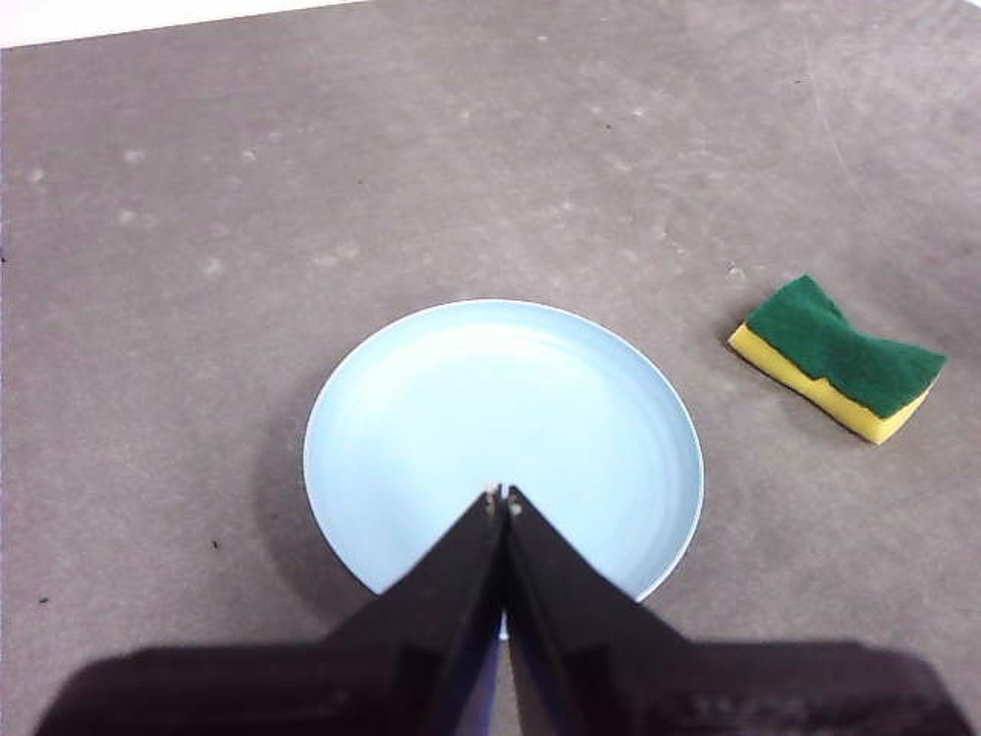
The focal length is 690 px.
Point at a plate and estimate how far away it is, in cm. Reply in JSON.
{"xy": [465, 397], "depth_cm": 40.0}
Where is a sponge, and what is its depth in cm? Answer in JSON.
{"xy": [869, 382], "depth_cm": 40.7}
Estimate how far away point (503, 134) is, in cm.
59.6
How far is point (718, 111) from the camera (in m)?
0.655
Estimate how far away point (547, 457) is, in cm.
38.0
